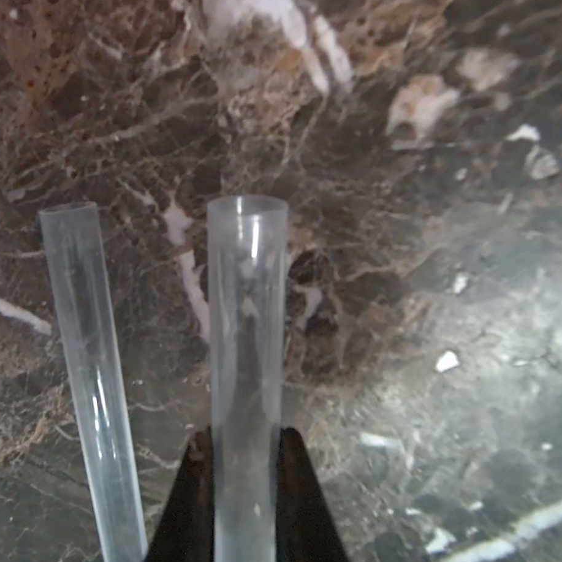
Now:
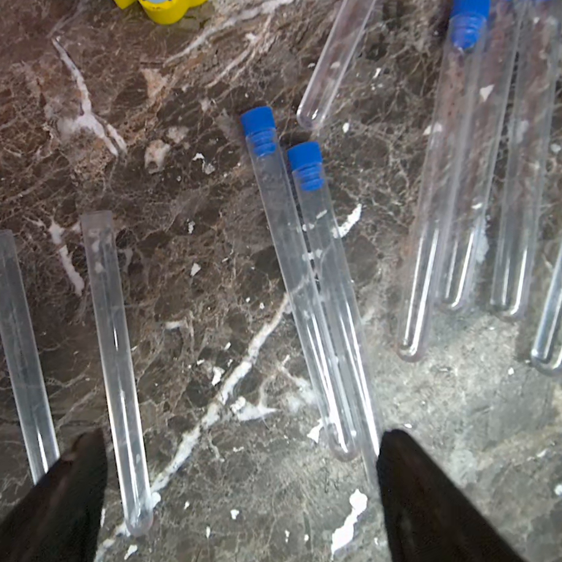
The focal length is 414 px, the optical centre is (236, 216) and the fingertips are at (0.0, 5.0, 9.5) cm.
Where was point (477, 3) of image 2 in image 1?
out of view
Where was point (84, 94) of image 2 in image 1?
out of view
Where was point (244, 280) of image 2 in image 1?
[552, 411]
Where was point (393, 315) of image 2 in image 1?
out of view
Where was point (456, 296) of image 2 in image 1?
out of view
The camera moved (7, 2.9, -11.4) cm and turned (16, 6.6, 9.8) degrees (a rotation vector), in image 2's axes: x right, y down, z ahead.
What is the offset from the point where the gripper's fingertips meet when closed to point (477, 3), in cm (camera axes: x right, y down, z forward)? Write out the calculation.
Match in image 1: out of view, so can't triangulate
Estimated depth ≈ 18.5 cm
Right of the camera ≈ 10.8 cm
Down from the camera ≈ -8.9 cm
From the fingertips = (right, down, depth) - fingertips = (10.8, -8.9, 18.5) - (0.0, 5.0, 9.5) = (10.8, -13.9, 9.0) cm
Would the fingertips close on that exact spot? no
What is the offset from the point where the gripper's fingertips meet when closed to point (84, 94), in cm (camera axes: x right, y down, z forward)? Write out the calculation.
Match in image 1: out of view, so can't triangulate
Estimated depth ≈ 22.2 cm
Right of the camera ≈ -8.2 cm
Down from the camera ≈ -6.1 cm
From the fingertips = (right, down, depth) - fingertips = (-8.2, -6.1, 22.2) - (0.0, 5.0, 9.5) = (-8.2, -11.1, 12.7) cm
Would the fingertips close on that exact spot? no
